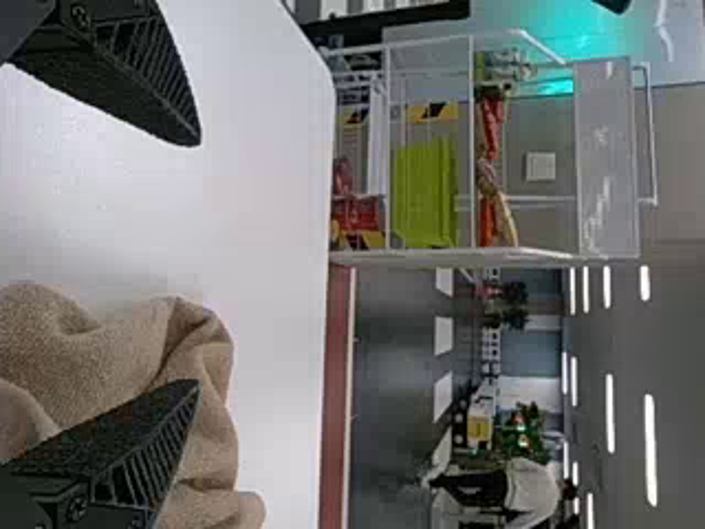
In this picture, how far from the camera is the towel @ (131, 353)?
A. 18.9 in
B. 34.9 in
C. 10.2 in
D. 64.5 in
C
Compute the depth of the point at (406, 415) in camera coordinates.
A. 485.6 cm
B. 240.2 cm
A
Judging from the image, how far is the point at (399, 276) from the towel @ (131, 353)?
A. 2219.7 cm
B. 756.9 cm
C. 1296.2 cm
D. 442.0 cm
D
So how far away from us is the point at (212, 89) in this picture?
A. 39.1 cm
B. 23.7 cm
A
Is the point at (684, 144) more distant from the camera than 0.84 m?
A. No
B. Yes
B
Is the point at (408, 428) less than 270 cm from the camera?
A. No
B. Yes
A
